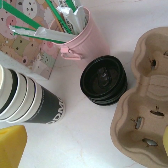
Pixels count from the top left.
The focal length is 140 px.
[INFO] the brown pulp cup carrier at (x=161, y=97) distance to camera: 194 mm
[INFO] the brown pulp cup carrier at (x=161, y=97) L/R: right
